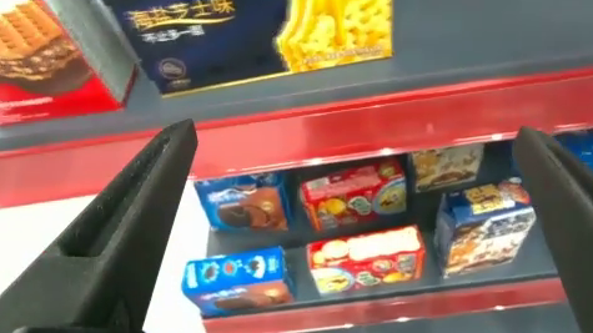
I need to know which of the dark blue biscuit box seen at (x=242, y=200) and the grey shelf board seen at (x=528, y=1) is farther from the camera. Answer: The dark blue biscuit box lies farther out.
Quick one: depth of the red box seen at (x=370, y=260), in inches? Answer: 21.4 in from the camera.
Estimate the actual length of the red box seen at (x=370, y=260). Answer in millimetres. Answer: 150 mm.
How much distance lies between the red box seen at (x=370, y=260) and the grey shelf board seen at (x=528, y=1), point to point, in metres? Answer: 0.360 m or so.
